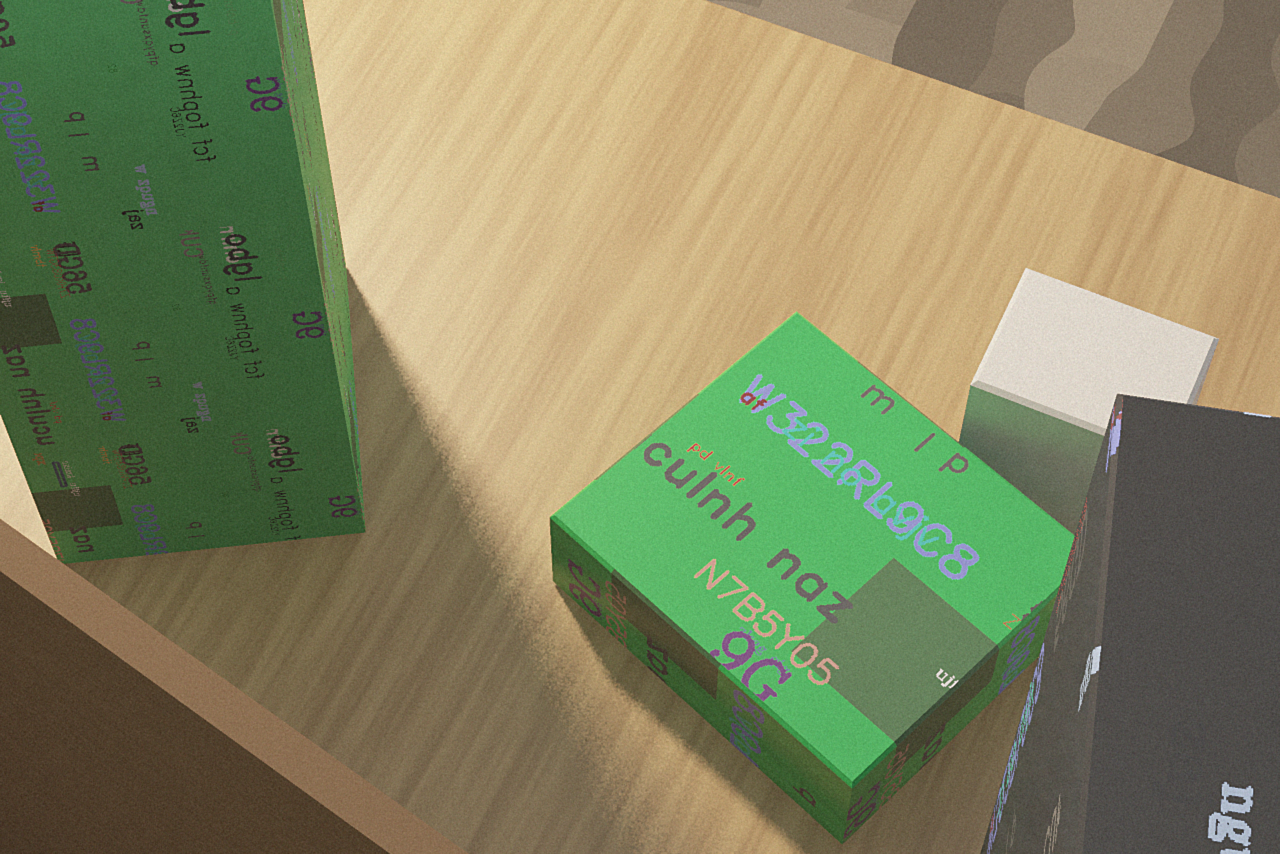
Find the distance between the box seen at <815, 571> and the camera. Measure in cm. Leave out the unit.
48.5
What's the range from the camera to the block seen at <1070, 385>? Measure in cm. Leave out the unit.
49.1
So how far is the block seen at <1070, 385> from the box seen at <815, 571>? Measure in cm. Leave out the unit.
6.2
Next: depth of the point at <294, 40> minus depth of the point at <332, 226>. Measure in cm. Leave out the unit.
-7.2
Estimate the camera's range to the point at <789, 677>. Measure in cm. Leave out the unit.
47.3
